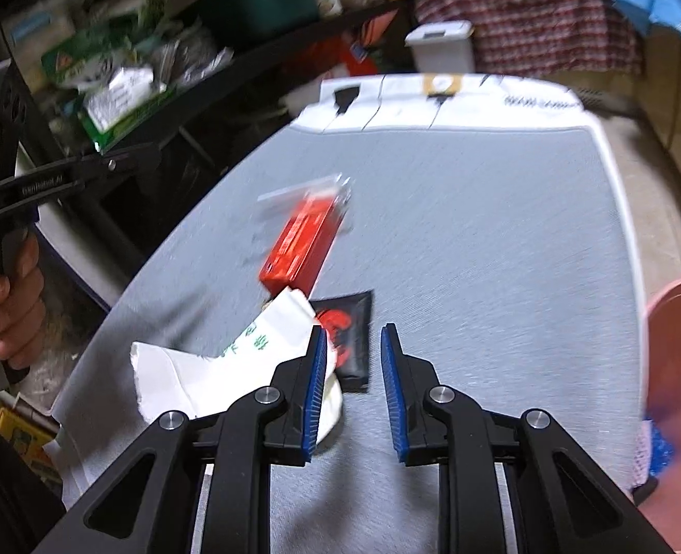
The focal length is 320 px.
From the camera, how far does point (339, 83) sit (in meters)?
0.476

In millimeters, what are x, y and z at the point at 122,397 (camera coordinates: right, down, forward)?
(-196, 111, 222)

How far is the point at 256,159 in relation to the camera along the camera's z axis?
409mm

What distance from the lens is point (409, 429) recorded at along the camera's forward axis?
0.069 metres

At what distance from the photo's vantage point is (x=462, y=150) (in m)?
0.299

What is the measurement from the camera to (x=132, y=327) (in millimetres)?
274

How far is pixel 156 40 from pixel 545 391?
59.7 centimetres

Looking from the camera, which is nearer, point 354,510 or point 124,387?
point 354,510

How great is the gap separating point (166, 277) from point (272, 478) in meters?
0.240

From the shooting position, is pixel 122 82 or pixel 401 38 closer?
pixel 122 82

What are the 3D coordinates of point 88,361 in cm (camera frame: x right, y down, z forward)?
(-27.2, 9.5, 25.3)

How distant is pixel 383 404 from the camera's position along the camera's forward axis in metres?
0.170

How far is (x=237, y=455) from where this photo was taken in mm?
58

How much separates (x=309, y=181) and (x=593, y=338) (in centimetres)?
31.5

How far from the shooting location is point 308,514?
13.7 cm

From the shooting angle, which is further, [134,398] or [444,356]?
[134,398]

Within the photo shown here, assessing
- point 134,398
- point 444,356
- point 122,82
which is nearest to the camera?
point 444,356

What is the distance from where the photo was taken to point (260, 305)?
253 mm

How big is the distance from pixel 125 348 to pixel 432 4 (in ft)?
4.057

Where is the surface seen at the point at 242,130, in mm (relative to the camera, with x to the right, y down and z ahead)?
(-210, -308, 602)

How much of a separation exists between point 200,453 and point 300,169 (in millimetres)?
354

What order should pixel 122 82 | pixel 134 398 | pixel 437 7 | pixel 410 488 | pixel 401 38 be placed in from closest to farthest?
pixel 410 488, pixel 134 398, pixel 122 82, pixel 437 7, pixel 401 38

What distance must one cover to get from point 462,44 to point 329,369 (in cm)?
96.4
